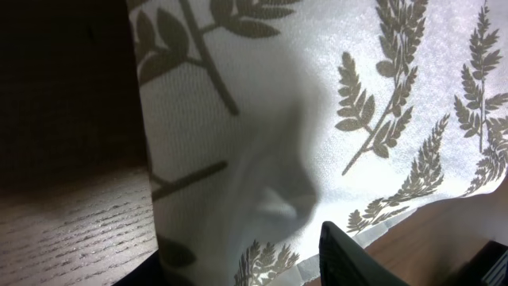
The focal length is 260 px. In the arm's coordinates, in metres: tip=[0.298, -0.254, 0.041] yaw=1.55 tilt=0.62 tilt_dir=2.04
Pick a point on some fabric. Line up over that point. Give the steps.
Fabric: at (325, 102)
Spot straight below the gripper: (202, 191)
Gap right in the picture ≈ 0.046 m
Gap up in the picture ≈ 0.048 m
Picture right, in the arm's axes = (cos(yaw), sin(yaw)) = (cos(1.55), sin(1.55)) = (0.021, 1.000)
Picture up, in the arm's axes = (-sin(yaw), cos(yaw)) = (-1.000, 0.021)
Move = gap right * picture right + gap up * picture up = 0.046 * (0.021, 1.000) + 0.048 * (-1.000, 0.021) = (-0.047, 0.047) m
Goal = tip + move = (0.298, -0.254) + (-0.047, 0.047) = (0.251, -0.207) m
Length of the move = sqrt((-0.047)^2 + 0.047^2) = 0.066 m
Lined up to begin with (within 0.02 m)? 0.066 >= 0.02, so no
